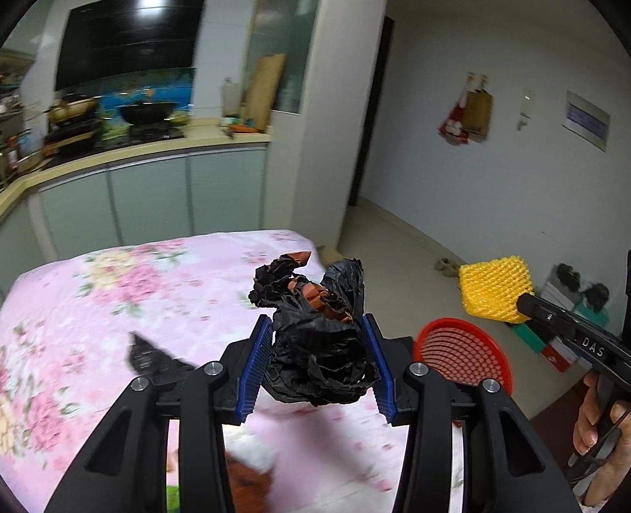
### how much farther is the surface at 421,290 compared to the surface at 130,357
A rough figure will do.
1.4 meters

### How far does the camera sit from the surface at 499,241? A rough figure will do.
1.5 meters

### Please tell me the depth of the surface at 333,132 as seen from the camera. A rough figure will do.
1.0 meters

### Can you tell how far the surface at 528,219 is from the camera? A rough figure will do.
1.3 meters

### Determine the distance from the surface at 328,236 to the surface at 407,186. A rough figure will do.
1.2 meters

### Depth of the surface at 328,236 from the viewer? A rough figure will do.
1.3 meters

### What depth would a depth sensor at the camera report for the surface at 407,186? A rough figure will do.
2.1 meters

